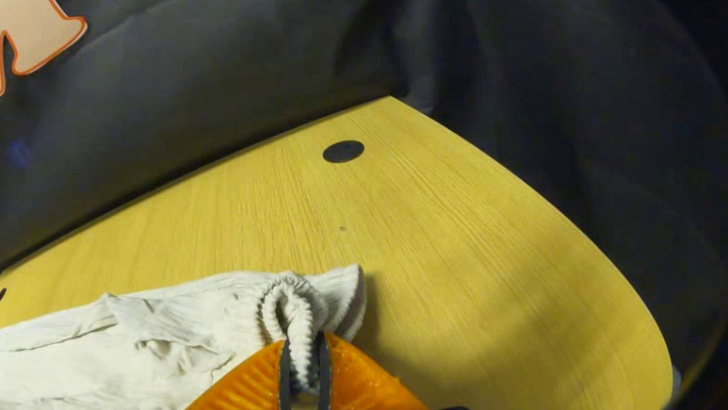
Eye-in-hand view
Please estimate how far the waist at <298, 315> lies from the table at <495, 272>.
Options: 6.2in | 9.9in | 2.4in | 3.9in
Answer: 6.2in
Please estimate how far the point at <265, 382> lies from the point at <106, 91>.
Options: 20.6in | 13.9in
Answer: 20.6in
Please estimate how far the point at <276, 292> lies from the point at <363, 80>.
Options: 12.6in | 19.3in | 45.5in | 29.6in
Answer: 19.3in
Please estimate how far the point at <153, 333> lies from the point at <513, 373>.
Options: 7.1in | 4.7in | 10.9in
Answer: 10.9in
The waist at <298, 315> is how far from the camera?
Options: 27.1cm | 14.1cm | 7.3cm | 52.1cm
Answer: 14.1cm
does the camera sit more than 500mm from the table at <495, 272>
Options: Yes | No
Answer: No
